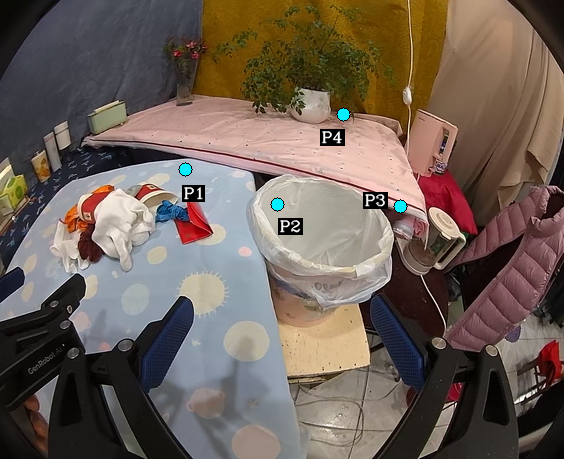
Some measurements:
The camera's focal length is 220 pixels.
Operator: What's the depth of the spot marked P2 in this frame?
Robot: 448 millimetres
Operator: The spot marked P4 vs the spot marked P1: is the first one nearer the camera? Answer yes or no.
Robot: No
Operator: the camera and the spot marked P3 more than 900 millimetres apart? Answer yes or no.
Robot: No
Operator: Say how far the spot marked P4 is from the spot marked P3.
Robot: 720 millimetres
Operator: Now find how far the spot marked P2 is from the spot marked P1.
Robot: 257 millimetres
